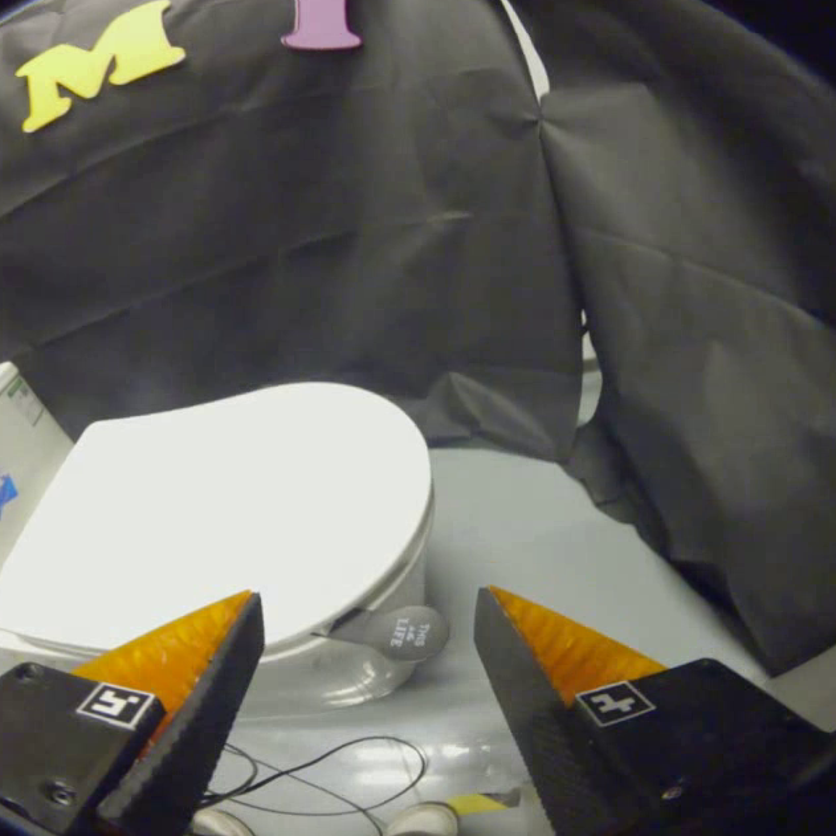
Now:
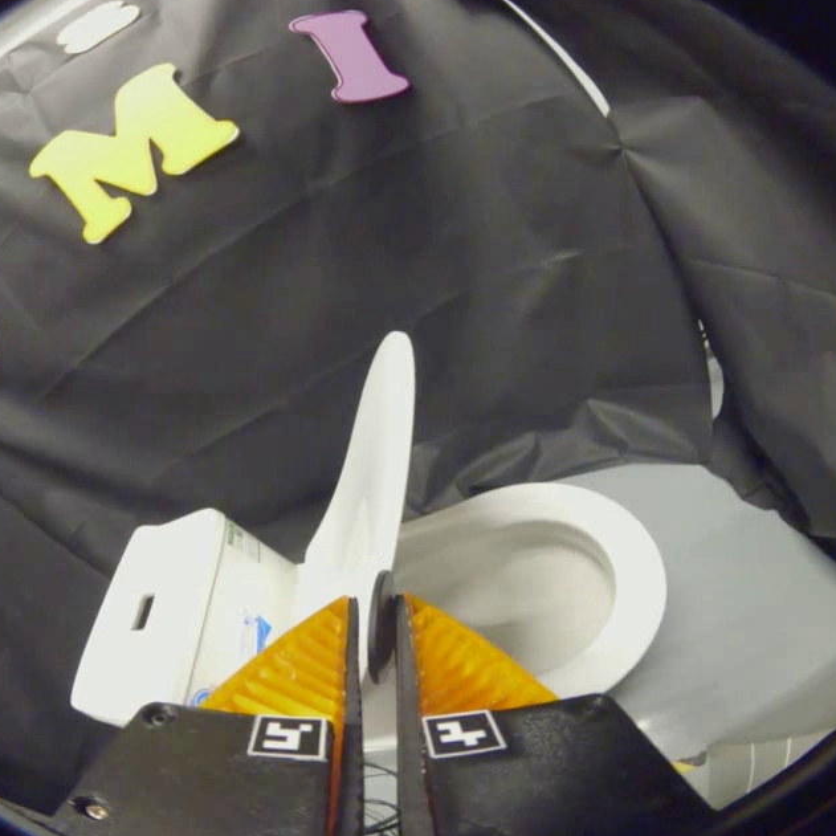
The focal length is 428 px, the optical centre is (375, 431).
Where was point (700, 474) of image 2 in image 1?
[553, 473]
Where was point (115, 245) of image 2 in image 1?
[42, 136]
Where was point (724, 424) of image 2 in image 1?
[594, 430]
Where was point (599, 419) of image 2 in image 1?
[457, 394]
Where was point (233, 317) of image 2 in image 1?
[116, 216]
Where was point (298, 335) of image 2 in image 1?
[166, 244]
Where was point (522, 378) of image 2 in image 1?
[378, 333]
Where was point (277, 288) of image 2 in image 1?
[162, 195]
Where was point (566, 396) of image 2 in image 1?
[428, 363]
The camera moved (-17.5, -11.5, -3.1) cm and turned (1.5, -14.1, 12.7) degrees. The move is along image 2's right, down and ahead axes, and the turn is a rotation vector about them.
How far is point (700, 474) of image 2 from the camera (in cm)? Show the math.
Same point in image 1: (553, 473)
Lens distortion: too large to triangulate
Estimated depth ≈ 87.6 cm
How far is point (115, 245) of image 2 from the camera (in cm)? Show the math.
Same point in image 1: (42, 136)
Lens distortion: too large to triangulate
Estimated depth ≈ 67.6 cm
